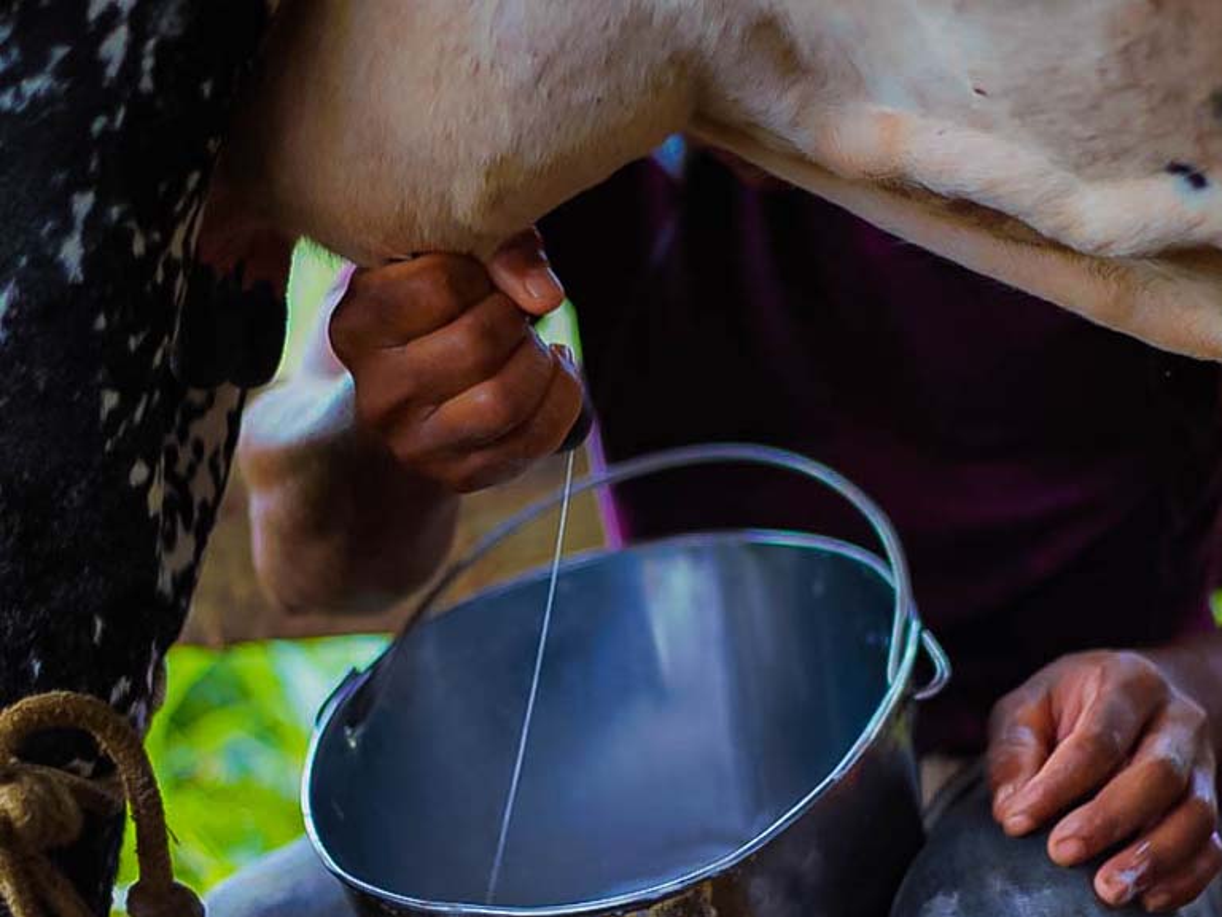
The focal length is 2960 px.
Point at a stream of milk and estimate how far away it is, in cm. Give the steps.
Location: (533, 690)
Edges: (492, 903), (572, 454)
Span in pixels = √((572 − 492)² + (903 − 454)²) = 456 px
True span ≈ 22.0 cm
Distance = focal length × true span / span in pixels = 2960 × 22.0 / 456 = 142.8 cm
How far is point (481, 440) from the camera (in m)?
1.234
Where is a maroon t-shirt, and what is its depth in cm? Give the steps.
Location: (906, 413)
Edges: (543, 226), (1211, 585)
Span in pixels = √((1211 − 543)² + (585 − 226)²) = 758 px
True span ≈ 41.4 cm
Distance = focal length × true span / span in pixels = 2960 × 41.4 / 758 = 161.7 cm
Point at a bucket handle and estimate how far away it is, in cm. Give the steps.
Location: (756, 457)
Edges: (479, 538), (904, 567)
Span in pixels = √((904 − 479)² + (567 − 538)²) = 426 px
True span ≈ 20.3 cm
Distance = focal length × true span / span in pixels = 2960 × 20.3 / 426 = 141.1 cm
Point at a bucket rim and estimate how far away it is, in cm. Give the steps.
Location: (697, 873)
Edges: (325, 868), (917, 620)
Span in pixels = √((917 − 325)² + (868 − 620)²) = 642 px
True span ≈ 26.9 cm
Distance = focal length × true span / span in pixels = 2960 × 26.9 / 642 = 124.0 cm
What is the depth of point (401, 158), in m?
1.111
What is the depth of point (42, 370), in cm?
109.7
